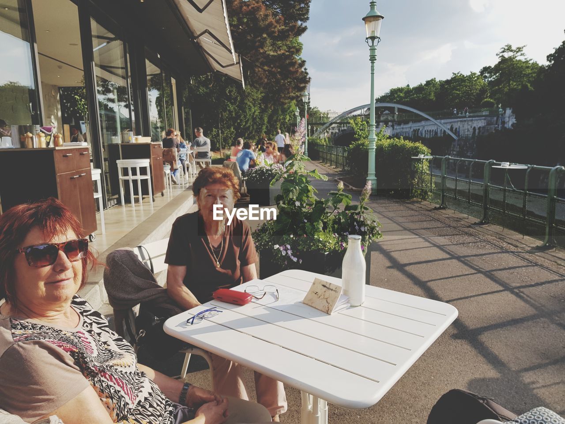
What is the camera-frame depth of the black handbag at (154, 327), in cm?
235.7
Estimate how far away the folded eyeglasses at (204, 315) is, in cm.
199.8
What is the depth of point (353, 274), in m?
2.008
